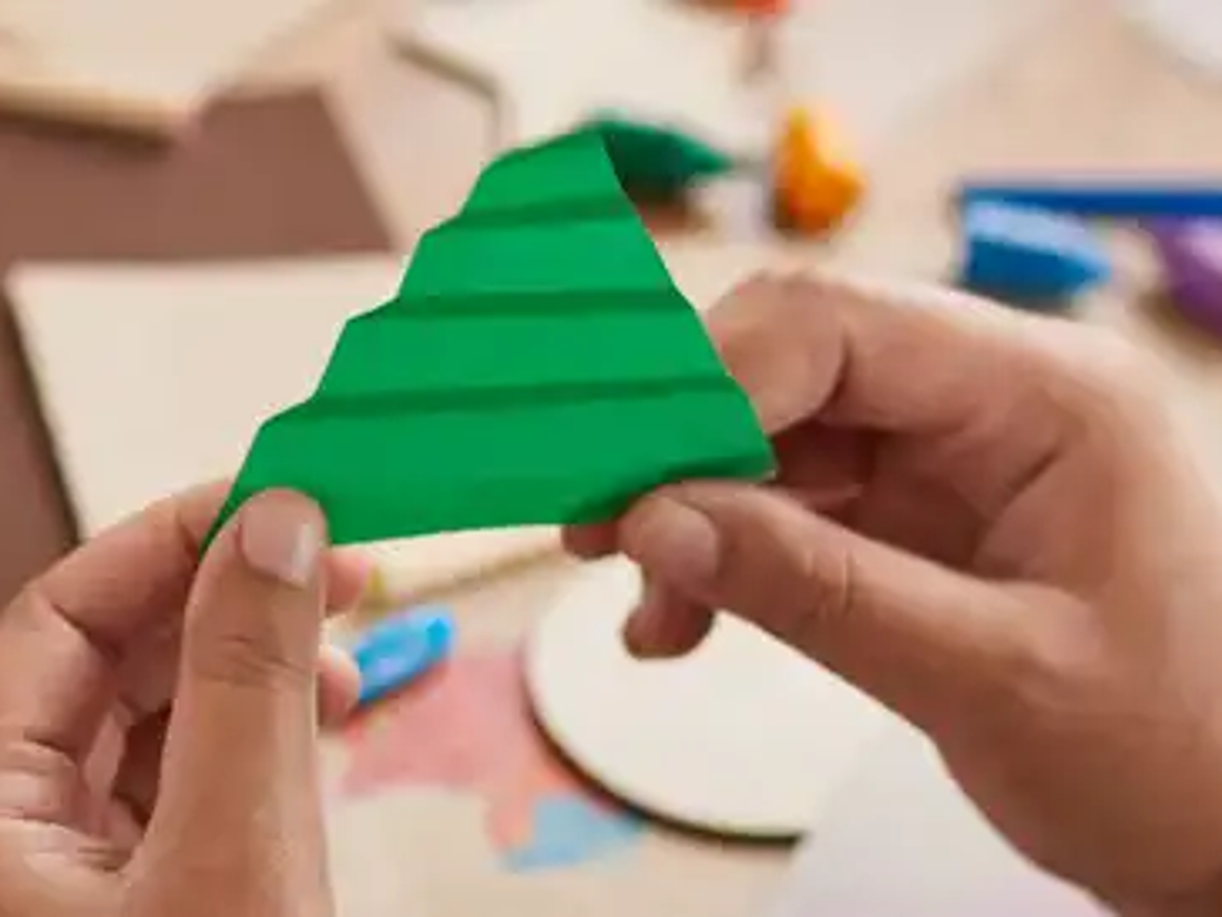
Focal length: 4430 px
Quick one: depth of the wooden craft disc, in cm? 84
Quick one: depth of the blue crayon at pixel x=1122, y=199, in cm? 98
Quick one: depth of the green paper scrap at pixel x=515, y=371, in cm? 68
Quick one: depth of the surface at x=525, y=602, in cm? 85
